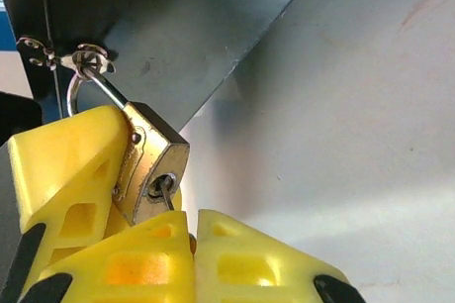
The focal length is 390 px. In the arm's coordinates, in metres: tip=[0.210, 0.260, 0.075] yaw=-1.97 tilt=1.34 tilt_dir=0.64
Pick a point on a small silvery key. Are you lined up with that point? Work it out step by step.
Small silvery key: at (167, 194)
Spot straight below the gripper: (416, 215)
Offset right in the image ≈ -0.028 m
Offset up in the image ≈ 0.004 m
Image right, in the arm's axes = (cos(yaw), sin(yaw)) = (cos(-1.97), sin(-1.97)) = (-0.389, -0.921)
Image up, in the arm's axes = (-sin(yaw), cos(yaw)) = (0.921, -0.389)
Move = offset right * image right + offset up * image up = -0.028 * (-0.389, -0.921) + 0.004 * (0.921, -0.389) = (0.015, 0.024) m
Target = tip + move = (0.210, 0.260) + (0.015, 0.024) = (0.225, 0.284) m
Distance to move = sqrt(0.015^2 + 0.024^2) = 0.028 m
Lined up (within 0.02 m)? 0.028 >= 0.02, so no
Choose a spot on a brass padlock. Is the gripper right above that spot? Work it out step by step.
Brass padlock: at (155, 154)
Spot straight below the gripper: (416, 215)
Offset right in the image ≈ -0.018 m
Offset up in the image ≈ 0.017 m
Image right, in the arm's axes = (cos(yaw), sin(yaw)) = (cos(-1.97), sin(-1.97)) = (-0.389, -0.921)
Image up, in the arm's axes = (-sin(yaw), cos(yaw)) = (0.921, -0.389)
Move = offset right * image right + offset up * image up = -0.018 * (-0.389, -0.921) + 0.017 * (0.921, -0.389) = (0.023, 0.010) m
Target = tip + move = (0.210, 0.260) + (0.023, 0.010) = (0.233, 0.270) m
Distance to move = sqrt(0.023^2 + 0.010^2) = 0.025 m
Lined up (within 0.02 m)? 0.025 >= 0.02, so no
